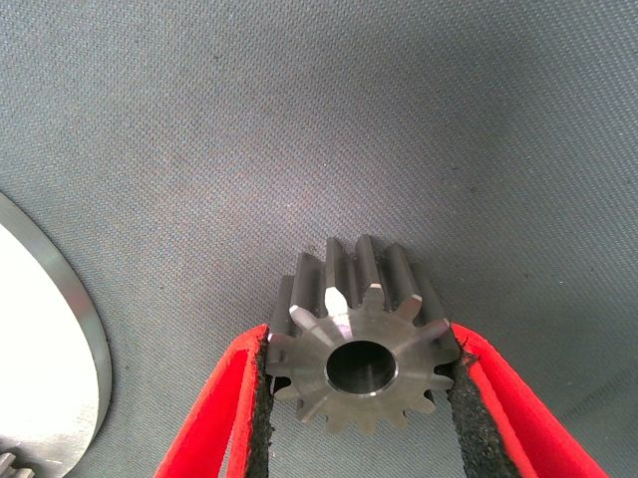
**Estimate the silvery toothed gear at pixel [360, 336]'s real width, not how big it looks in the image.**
around 3.9 centimetres

